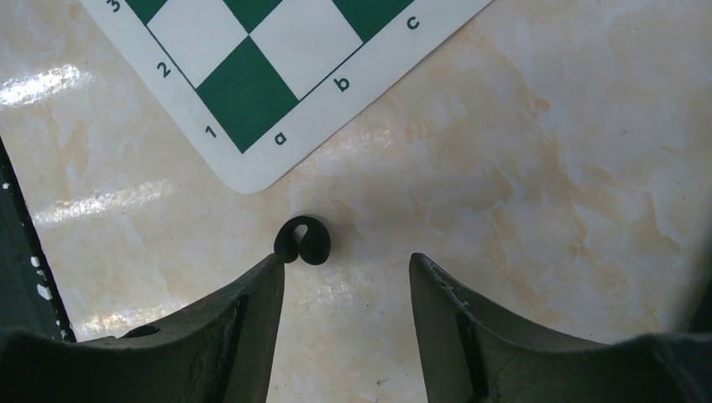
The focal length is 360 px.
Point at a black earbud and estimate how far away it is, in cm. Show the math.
Pixel: (312, 248)
Endpoints: (276, 238), (330, 242)
Size in pixels = √((330 - 276)² + (242 - 238)²) = 54 px
Physical size ≈ 2.6 cm
Distance = focal length × physical size / size in pixels = 360 × 2.6 / 54 = 17.3 cm
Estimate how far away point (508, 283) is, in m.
0.163
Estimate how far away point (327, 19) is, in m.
0.152
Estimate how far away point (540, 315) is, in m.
0.164
